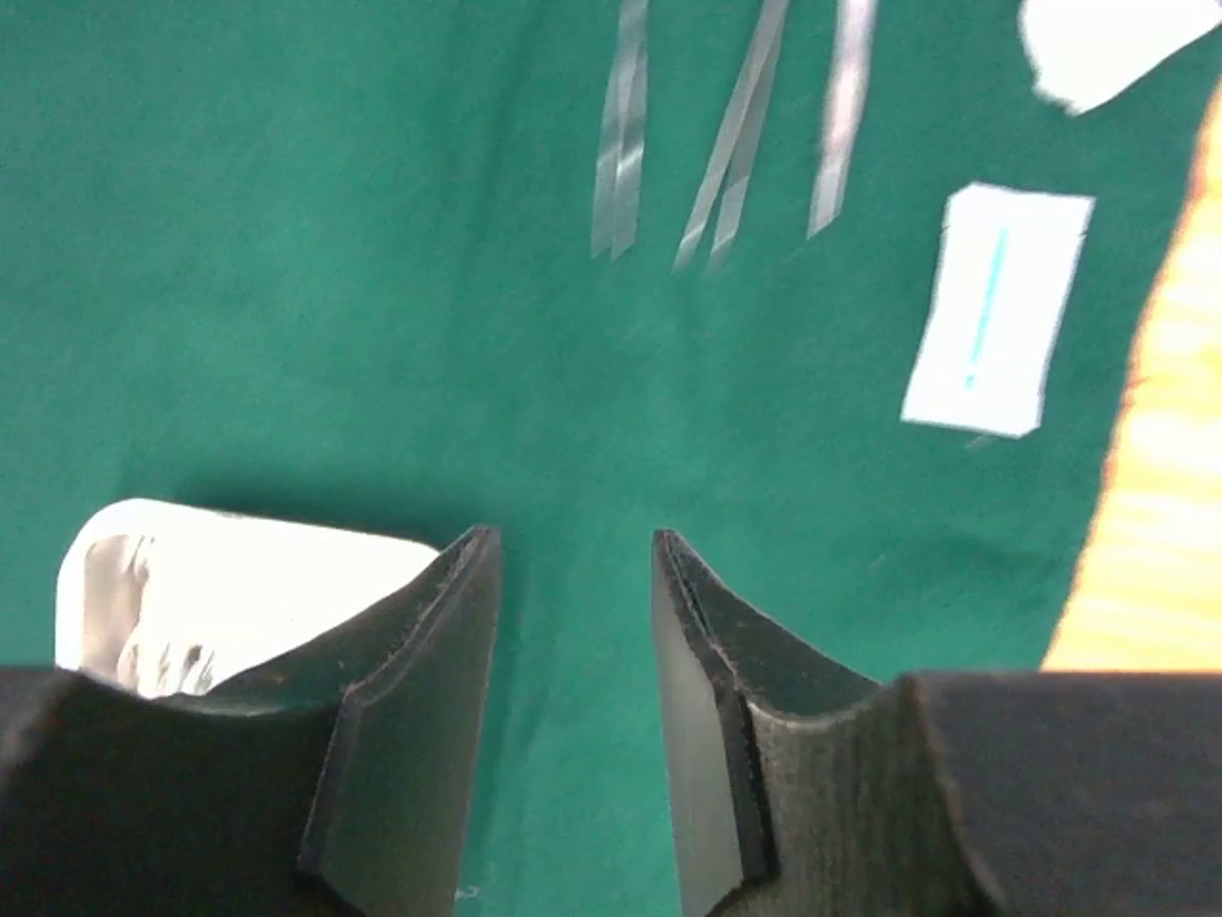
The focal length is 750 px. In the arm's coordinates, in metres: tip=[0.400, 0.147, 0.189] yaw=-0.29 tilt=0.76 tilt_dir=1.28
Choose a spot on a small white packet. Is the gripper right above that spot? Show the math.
Small white packet: at (1012, 243)
Spot straight below the gripper: (590, 457)
Offset right in the image ~ 0.173 m
Offset up in the image ~ 0.090 m
Image right, in the arm's axes = (cos(yaw), sin(yaw)) = (cos(-0.29), sin(-0.29)) = (0.958, -0.286)
Image up, in the arm's axes = (-sin(yaw), cos(yaw)) = (0.286, 0.958)
Move = offset right * image right + offset up * image up = 0.173 * (0.958, -0.286) + 0.090 * (0.286, 0.958) = (0.191, 0.037) m
Target = tip + move = (0.400, 0.147) + (0.191, 0.037) = (0.591, 0.184) m
Distance to move = sqrt(0.191**2 + 0.037**2) = 0.195 m
Lined up (within 0.02 m)? 0.195 >= 0.02, so no
